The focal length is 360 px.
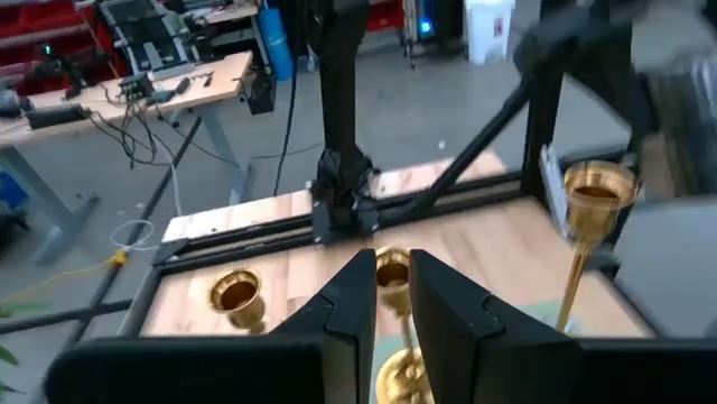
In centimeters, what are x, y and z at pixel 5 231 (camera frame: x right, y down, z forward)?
(-244.8, 18.2, 246.7)

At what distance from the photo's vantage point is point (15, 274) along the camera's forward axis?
220.9cm

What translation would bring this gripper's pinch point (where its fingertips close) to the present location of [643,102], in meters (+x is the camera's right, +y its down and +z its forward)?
(0.185, -0.090, 0.138)

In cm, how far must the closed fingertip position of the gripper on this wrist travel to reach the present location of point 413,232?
57.8

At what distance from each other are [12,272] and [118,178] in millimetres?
995

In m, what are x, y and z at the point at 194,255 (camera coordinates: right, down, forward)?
(-0.326, 0.098, 0.705)

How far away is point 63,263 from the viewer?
2227 millimetres

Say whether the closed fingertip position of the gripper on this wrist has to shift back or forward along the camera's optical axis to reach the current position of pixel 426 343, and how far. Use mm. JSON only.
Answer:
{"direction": "back", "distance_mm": 22}

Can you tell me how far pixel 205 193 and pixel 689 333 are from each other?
268.0 centimetres

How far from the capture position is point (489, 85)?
10.616 feet

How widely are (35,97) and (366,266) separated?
280.3cm

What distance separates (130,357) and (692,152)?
0.32 metres

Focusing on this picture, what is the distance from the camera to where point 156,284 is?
664mm

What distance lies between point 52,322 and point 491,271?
2256mm

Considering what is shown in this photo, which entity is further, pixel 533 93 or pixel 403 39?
pixel 403 39

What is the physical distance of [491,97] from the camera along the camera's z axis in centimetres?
306.1

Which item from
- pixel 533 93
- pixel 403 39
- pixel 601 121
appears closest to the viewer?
pixel 533 93

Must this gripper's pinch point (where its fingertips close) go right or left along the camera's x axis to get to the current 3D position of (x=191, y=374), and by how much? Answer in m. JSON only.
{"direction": "left", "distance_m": 0.027}

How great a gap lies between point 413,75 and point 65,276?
3.29 metres

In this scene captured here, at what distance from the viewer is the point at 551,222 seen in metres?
0.64

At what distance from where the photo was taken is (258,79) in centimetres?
210.6

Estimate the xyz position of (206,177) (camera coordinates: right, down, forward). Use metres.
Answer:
(-1.177, -0.208, 2.749)

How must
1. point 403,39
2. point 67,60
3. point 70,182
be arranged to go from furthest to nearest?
1. point 403,39
2. point 70,182
3. point 67,60

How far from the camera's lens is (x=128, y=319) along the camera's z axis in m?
0.60

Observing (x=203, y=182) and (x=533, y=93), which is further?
(x=203, y=182)

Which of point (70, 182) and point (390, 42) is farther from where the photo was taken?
point (390, 42)

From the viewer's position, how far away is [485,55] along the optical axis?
11.808ft
